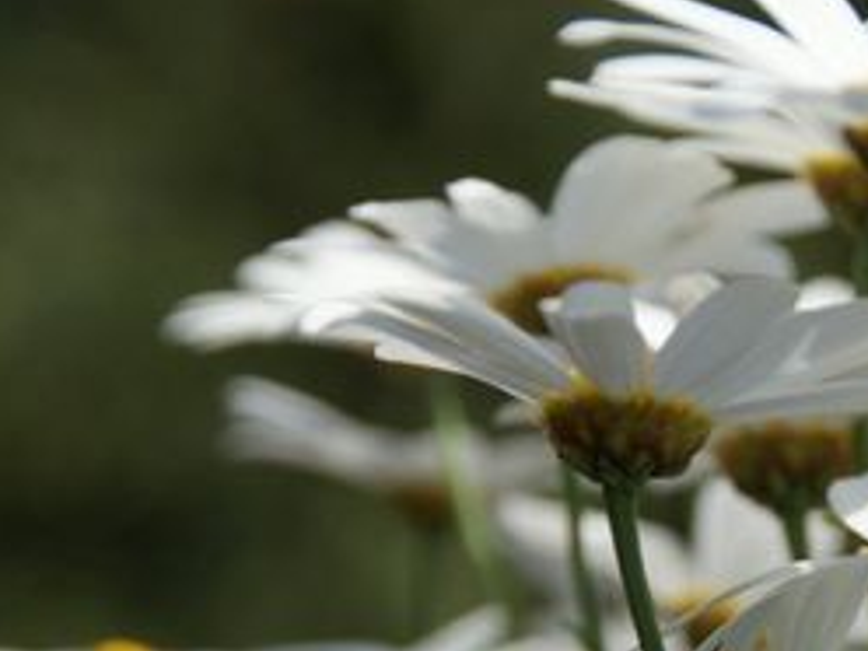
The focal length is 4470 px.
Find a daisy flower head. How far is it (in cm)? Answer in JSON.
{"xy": [512, 243], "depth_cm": 42.4}
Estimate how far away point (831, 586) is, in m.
0.347
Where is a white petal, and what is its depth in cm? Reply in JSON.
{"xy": [810, 15], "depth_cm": 35.7}
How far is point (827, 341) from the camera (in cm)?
34.3
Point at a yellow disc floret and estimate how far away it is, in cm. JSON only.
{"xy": [624, 432], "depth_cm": 34.9}
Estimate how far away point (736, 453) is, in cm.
41.5
